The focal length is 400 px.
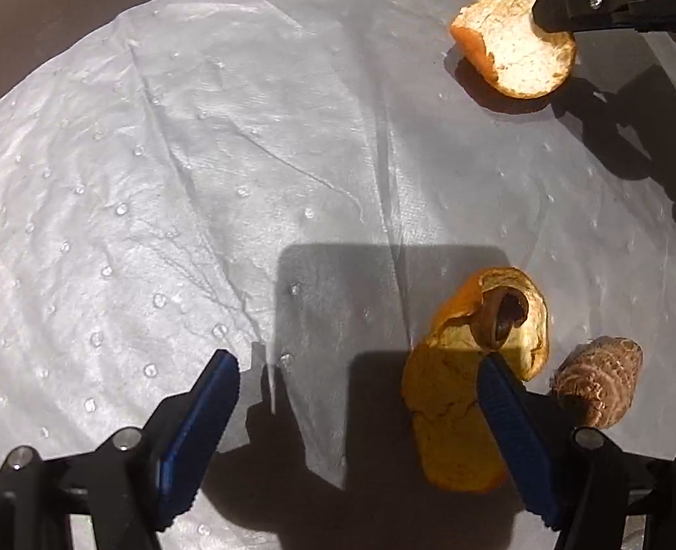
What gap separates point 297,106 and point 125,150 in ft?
0.266

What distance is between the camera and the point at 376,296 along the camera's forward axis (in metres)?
0.151

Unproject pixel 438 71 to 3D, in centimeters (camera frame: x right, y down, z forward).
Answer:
(4.8, -9.9, 17.2)

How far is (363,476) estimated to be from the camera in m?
0.138

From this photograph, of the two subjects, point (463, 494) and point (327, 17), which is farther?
point (327, 17)

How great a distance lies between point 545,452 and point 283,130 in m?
0.150

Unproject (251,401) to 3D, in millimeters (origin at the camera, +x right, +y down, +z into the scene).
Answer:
(-32, 47, 142)

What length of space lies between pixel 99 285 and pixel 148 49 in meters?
0.122

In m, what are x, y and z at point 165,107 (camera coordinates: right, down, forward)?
(-0.081, -0.076, 0.161)

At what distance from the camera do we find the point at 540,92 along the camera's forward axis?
15.1 centimetres

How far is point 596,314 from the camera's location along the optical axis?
0.509 feet

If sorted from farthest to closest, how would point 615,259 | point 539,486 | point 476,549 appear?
1. point 615,259
2. point 476,549
3. point 539,486

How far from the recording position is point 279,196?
0.156 meters

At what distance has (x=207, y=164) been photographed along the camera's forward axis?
0.157 meters

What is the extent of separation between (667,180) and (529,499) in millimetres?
213

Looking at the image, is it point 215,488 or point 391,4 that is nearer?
point 215,488

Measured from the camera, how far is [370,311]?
0.491ft

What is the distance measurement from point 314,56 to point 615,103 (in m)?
0.178

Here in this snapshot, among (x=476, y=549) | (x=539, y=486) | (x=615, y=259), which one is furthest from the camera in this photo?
(x=615, y=259)

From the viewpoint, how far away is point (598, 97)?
179 mm

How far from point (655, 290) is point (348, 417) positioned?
0.550 feet

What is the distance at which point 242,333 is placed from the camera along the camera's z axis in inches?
5.74

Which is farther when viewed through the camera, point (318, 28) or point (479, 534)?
point (318, 28)
